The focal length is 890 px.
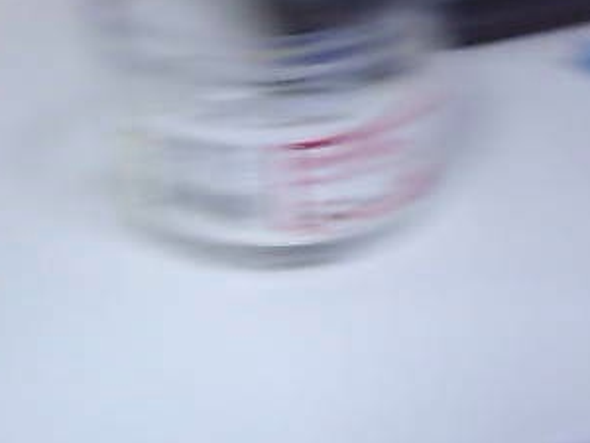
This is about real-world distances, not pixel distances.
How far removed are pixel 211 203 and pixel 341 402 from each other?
0.226 ft

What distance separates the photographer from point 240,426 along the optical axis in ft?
0.689

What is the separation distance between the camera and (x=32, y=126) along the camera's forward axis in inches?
13.31

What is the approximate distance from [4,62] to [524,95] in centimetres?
21.4

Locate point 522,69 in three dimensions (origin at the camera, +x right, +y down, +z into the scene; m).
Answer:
(0.086, -0.056, 0.354)

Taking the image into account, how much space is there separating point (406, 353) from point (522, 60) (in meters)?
0.174

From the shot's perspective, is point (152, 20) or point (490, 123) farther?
point (490, 123)

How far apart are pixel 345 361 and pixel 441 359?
0.080 feet

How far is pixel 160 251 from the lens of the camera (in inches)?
10.59

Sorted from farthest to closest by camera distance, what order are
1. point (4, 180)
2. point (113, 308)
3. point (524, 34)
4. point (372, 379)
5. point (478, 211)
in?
point (524, 34), point (4, 180), point (478, 211), point (113, 308), point (372, 379)

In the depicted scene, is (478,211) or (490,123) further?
(490,123)

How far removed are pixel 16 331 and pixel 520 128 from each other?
18.3cm

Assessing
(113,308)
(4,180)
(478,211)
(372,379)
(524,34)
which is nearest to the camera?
(372,379)

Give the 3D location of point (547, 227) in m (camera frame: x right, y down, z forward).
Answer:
(0.074, 0.002, 0.270)

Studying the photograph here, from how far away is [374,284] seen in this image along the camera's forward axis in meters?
0.252

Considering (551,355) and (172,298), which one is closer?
(551,355)

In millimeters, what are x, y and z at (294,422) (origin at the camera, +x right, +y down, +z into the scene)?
(0, 48, 210)

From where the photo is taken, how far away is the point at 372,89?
238 millimetres

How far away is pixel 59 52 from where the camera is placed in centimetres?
39.2

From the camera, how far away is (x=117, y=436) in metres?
0.208

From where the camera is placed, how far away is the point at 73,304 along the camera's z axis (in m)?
0.250

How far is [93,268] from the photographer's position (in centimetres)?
26.3

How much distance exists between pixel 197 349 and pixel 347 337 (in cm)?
4.0
